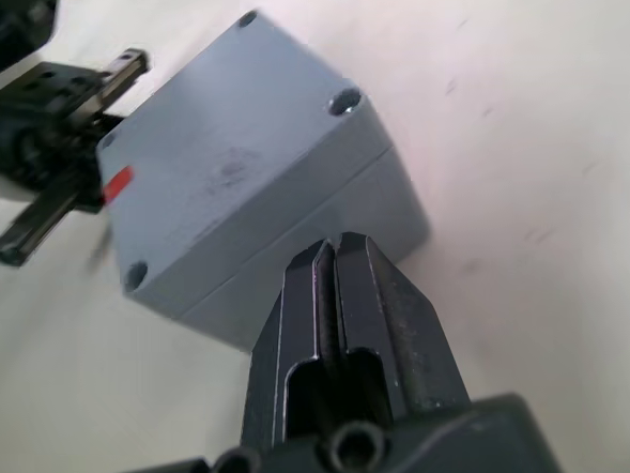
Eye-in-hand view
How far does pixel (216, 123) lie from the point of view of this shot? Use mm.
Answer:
108
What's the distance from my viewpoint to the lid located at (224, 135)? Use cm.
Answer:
10.3
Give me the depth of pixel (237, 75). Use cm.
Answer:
11.7
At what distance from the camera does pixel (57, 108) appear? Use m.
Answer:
0.162
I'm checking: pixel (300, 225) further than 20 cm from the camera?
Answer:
nope
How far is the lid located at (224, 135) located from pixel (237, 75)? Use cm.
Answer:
2.5
